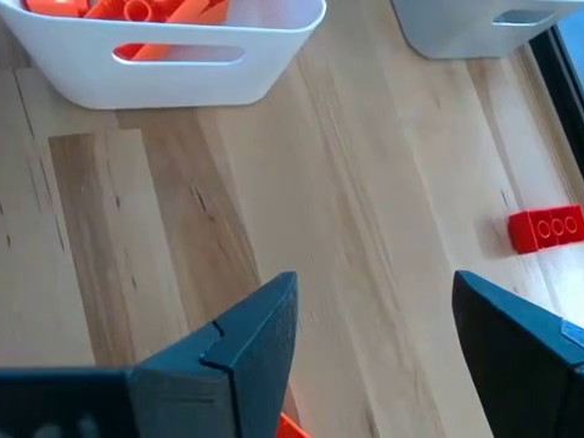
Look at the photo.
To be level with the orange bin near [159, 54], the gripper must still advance 4.1 inches.
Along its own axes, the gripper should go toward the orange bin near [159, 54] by 3.8 inches left and 2.5 inches up.
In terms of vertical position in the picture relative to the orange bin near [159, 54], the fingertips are further down.
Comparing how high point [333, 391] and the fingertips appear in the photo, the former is lower.
